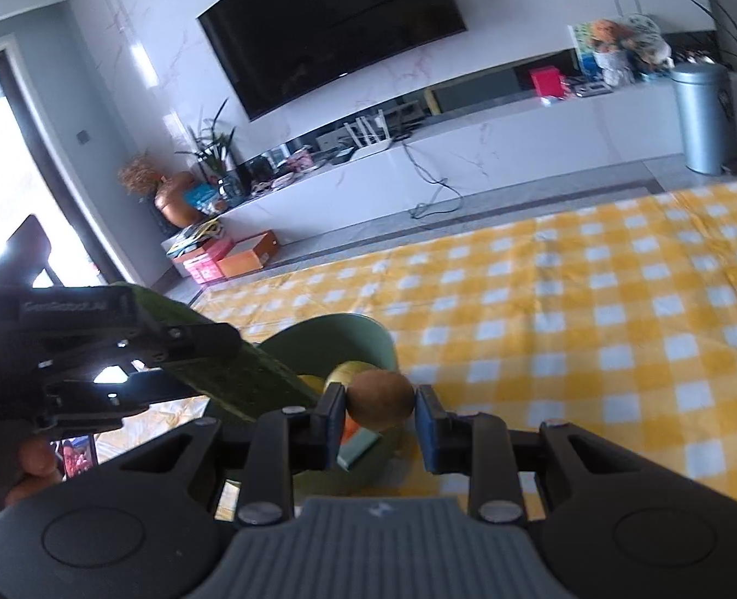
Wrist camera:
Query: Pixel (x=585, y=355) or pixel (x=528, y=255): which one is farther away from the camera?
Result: Pixel (x=528, y=255), I'd say.
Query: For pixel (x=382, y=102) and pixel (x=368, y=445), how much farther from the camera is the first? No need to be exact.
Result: Roughly 1.60 meters farther from the camera.
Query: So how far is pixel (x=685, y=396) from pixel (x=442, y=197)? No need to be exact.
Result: About 1.64 meters, straight-line.
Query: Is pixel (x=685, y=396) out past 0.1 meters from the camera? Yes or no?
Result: yes
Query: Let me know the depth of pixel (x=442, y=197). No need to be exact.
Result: 1.79 meters, roughly.
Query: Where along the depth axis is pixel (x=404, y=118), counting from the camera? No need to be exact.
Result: Roughly 1.86 meters from the viewpoint.
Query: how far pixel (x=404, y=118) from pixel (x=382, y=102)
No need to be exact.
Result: Around 0.14 meters.
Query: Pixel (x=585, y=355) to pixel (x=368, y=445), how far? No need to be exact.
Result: Close to 0.21 meters.
